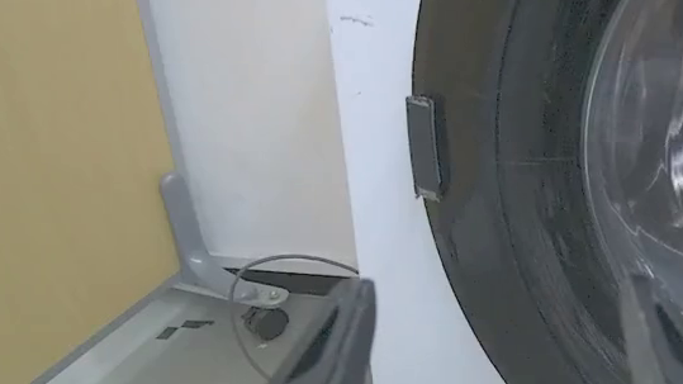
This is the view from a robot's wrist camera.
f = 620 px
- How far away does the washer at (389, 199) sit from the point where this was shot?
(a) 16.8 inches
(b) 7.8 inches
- a
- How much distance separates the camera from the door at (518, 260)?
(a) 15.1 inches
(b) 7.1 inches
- a
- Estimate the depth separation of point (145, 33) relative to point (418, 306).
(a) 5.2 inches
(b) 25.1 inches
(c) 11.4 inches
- b
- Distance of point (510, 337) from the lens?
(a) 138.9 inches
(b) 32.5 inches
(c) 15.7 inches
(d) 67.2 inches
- c
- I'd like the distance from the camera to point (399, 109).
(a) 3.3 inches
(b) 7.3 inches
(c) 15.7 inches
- c
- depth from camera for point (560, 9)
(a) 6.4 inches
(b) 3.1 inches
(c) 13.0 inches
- c
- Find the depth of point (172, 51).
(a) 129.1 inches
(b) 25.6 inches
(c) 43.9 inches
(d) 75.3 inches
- c
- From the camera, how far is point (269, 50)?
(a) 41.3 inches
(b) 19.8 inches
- a
